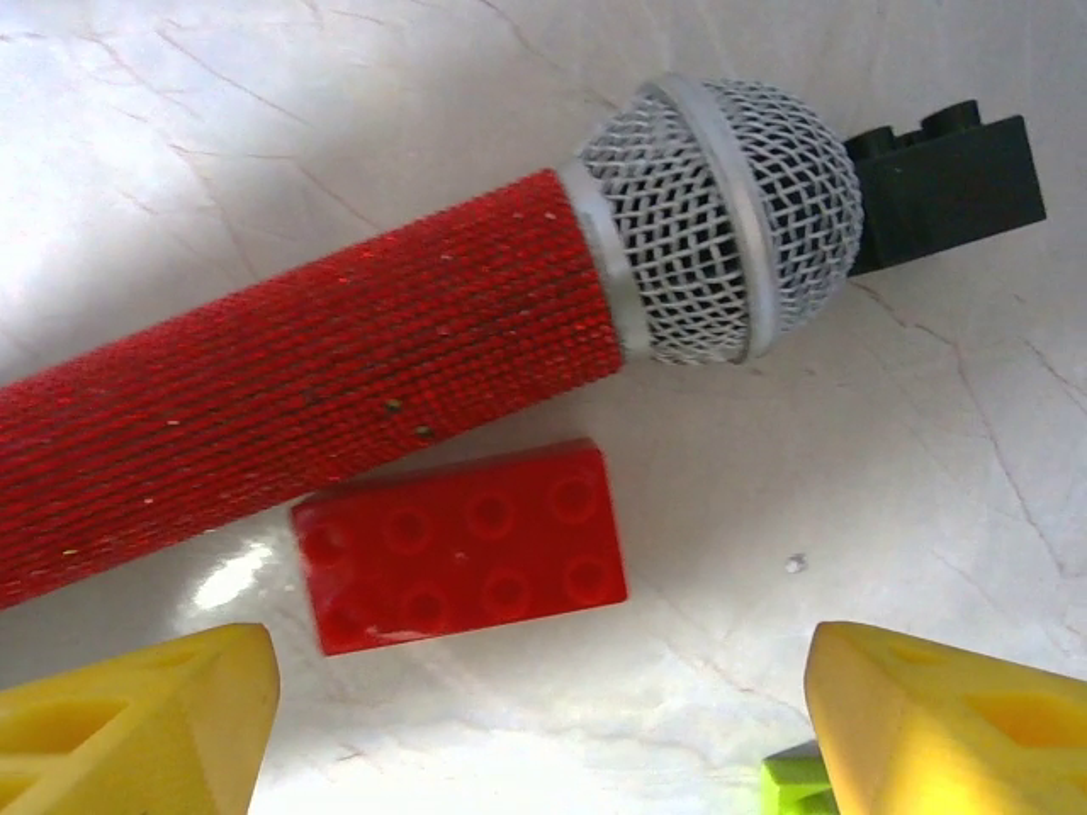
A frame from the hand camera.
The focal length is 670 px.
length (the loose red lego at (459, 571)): 62 mm
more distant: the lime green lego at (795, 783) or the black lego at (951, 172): the lime green lego
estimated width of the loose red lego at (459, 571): 33 mm
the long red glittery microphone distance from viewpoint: 106 mm
